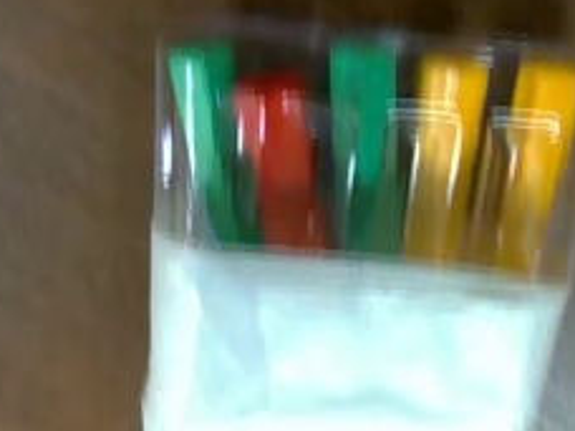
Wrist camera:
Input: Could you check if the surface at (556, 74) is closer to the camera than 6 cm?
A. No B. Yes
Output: A. No
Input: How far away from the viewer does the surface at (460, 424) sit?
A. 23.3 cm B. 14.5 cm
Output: B. 14.5 cm
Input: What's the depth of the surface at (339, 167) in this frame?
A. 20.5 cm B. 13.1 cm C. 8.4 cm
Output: B. 13.1 cm
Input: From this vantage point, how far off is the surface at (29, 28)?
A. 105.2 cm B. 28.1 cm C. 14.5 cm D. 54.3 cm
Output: C. 14.5 cm
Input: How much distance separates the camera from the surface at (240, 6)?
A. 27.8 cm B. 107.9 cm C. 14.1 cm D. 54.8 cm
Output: C. 14.1 cm
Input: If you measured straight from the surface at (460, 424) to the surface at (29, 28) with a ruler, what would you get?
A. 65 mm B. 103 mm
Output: B. 103 mm
